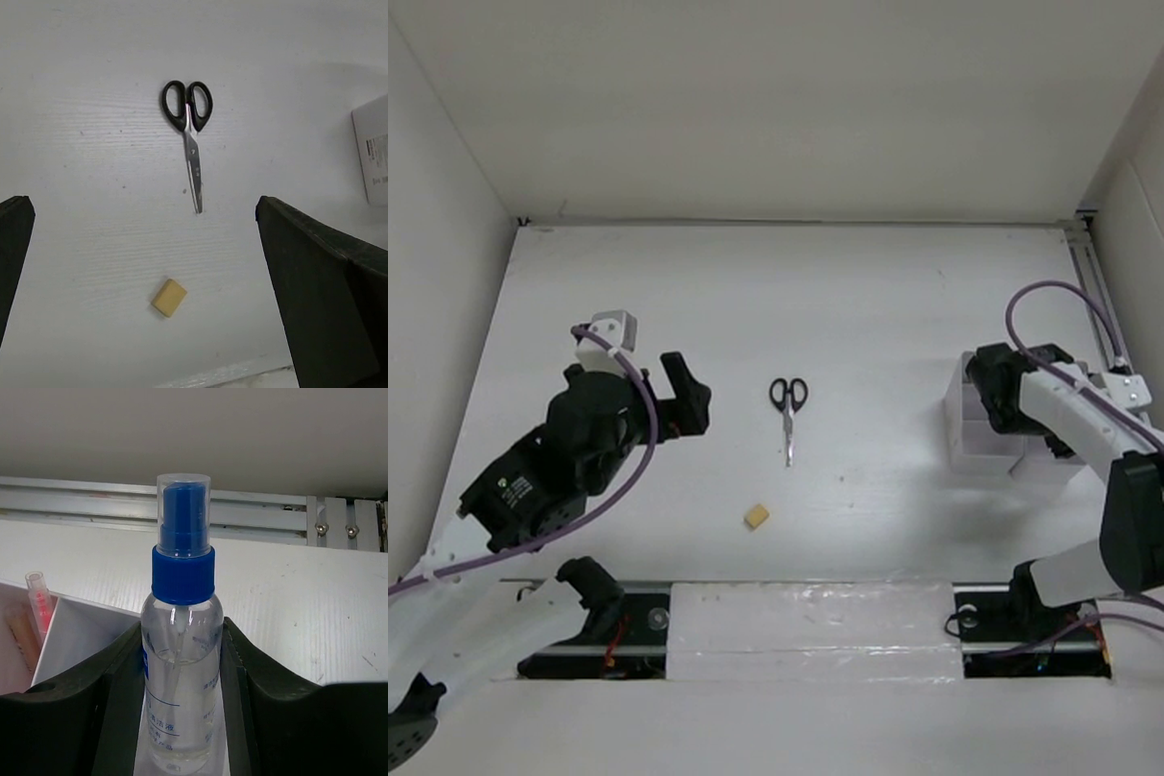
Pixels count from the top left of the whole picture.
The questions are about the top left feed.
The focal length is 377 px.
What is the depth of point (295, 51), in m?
0.533
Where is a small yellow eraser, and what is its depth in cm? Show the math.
Position in the image: (171, 296)
Edges: (159, 311), (179, 283)
Apparent size = √((179 − 159)² + (311 − 283)²) = 34 px
Real size ≈ 3.5 cm
Distance = focal length × real size ÷ apparent size = 377 × 3.5 ÷ 34 = 38.8 cm
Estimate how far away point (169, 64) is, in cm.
45.8
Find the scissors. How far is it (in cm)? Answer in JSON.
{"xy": [190, 154], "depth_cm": 43.8}
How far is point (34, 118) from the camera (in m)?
0.389
